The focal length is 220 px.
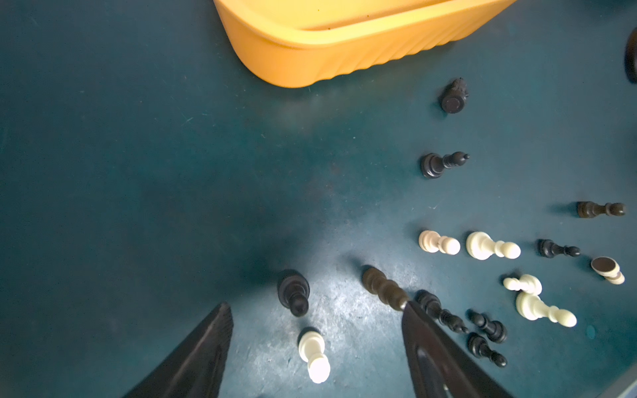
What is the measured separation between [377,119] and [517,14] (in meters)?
0.187

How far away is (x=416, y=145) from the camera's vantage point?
18.0cm

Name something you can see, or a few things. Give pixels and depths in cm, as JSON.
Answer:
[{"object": "small cream pawn", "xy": [314, 355], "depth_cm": 13.0}]

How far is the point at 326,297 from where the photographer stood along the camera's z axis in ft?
0.508

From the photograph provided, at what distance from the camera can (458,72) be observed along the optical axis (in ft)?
0.640

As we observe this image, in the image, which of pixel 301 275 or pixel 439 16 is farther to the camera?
pixel 301 275

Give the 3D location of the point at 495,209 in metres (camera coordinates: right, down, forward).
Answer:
(0.155, 0.013, 0.192)

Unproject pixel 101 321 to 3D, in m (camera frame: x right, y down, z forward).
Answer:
(-0.122, 0.068, 0.126)

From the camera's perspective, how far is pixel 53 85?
131 millimetres

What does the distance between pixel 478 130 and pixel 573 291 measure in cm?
16.5

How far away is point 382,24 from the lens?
10.6 cm

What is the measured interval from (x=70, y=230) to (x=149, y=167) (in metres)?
0.052

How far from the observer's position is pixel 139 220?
0.441 ft

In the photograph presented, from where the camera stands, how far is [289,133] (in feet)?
0.519

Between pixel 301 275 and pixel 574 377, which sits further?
pixel 574 377

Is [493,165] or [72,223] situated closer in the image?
[72,223]

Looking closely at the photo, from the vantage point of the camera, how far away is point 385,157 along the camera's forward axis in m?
0.173
